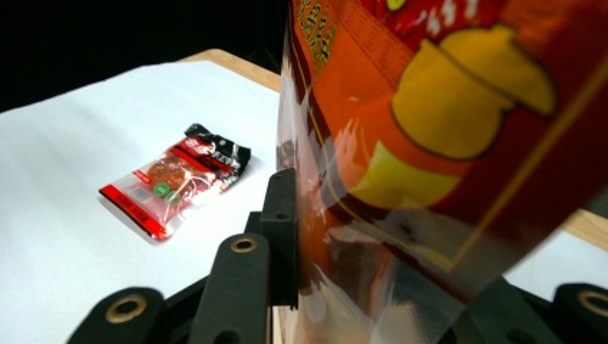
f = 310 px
Q: Next: depth of point (164, 270) minus depth of point (407, 298). In centimeters, please. Tell me briefly.
A: The additional distance from the camera to point (164, 270), beyond point (407, 298), is 23.4 centimetres.
Q: Taking point (317, 209) as the reference, how far behind it is point (526, 278) in depth (centimeters)? Tell me briefly.
A: The range offset of point (526, 278) beyond point (317, 209) is 22.4 centimetres.
Q: the depth at point (161, 268) (centimeters)? Tell me briefly.
A: The distance between the lens and point (161, 268) is 29.8 centimetres.
Q: I need to know: is point (367, 250) over 10 centimetres from the camera?
A: Nope
